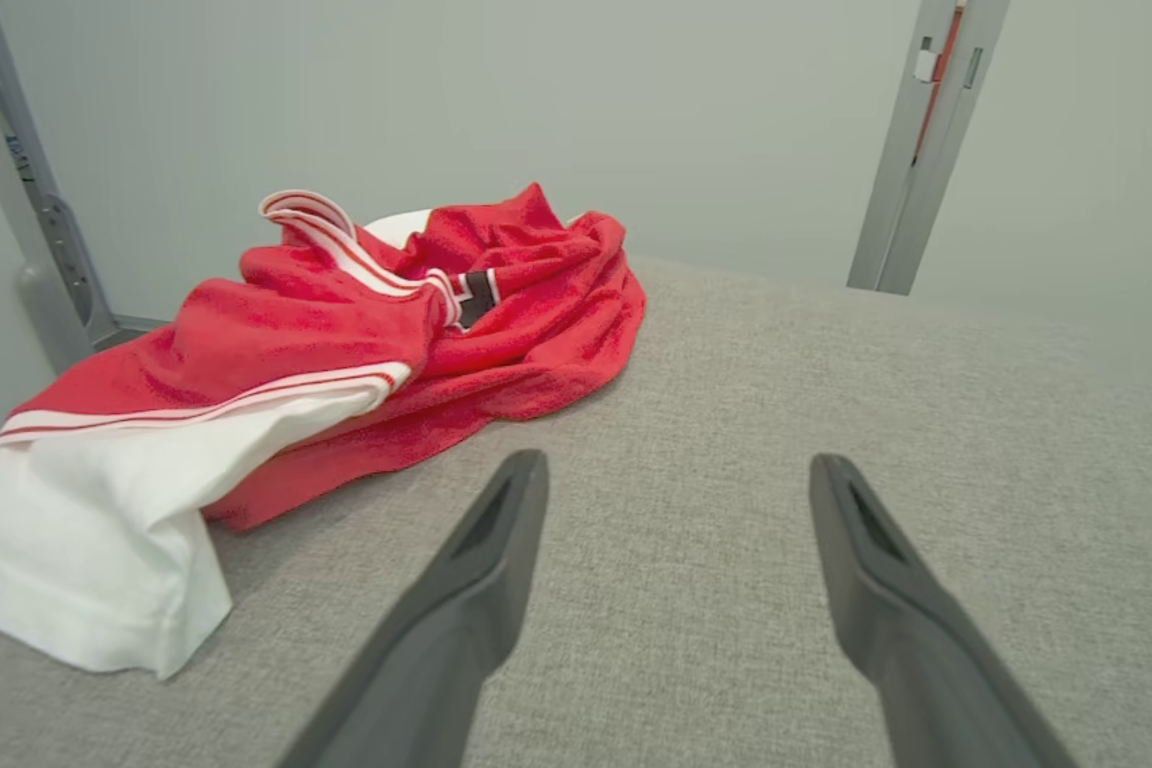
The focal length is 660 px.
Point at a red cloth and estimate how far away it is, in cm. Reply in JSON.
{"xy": [329, 313], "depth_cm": 26.2}
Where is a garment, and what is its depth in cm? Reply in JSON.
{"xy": [437, 320], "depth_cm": 26.6}
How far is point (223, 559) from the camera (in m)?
0.208
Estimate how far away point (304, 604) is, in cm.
19.8
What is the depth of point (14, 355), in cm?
58.4
